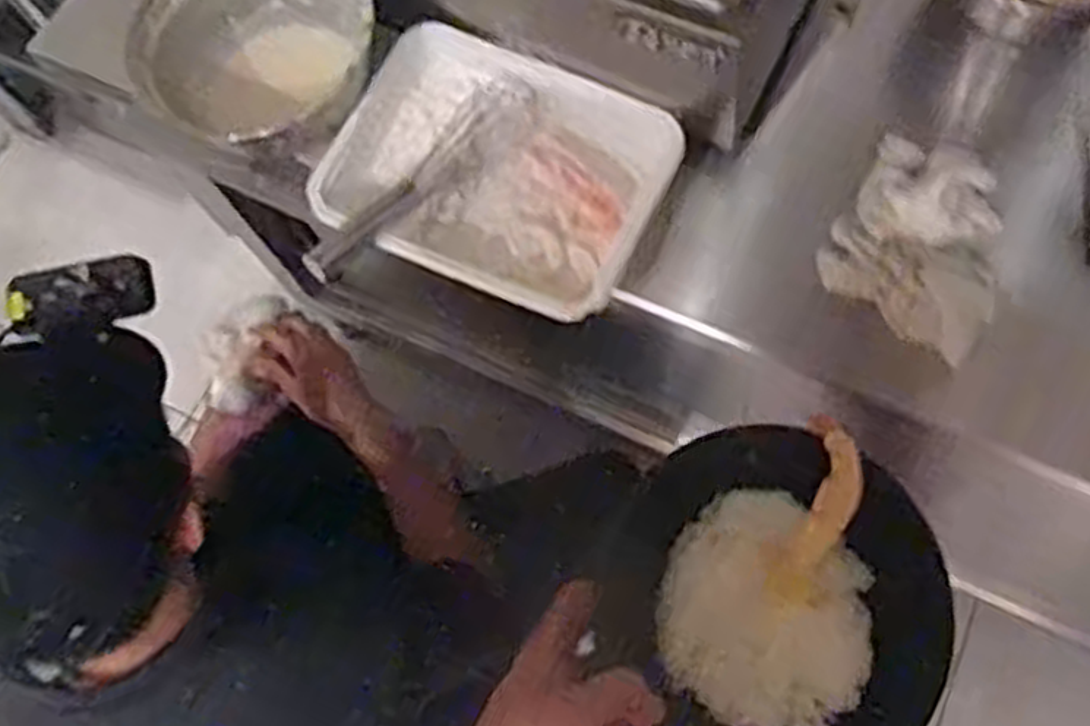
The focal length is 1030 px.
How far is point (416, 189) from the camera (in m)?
0.815
